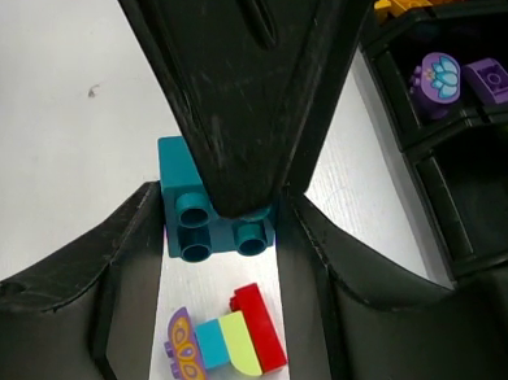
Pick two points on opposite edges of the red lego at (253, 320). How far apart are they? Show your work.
Actual size ≈ 6.2 cm
Edge pixels: (240, 288), (273, 370)
Size in the image = √((273 − 240)² + (370 − 288)²) = 88 px
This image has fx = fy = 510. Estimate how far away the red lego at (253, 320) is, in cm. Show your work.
Depth = focal length × actual size ÷ size in the image = 510 × 6.2 ÷ 88 = 35.9 cm
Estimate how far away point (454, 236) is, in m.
0.420
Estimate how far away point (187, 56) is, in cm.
10.6
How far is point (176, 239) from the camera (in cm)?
13.8
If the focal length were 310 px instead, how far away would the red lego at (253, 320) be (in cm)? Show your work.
Depth = focal length × actual size ÷ size in the image = 310 × 6.2 ÷ 88 = 21.8 cm
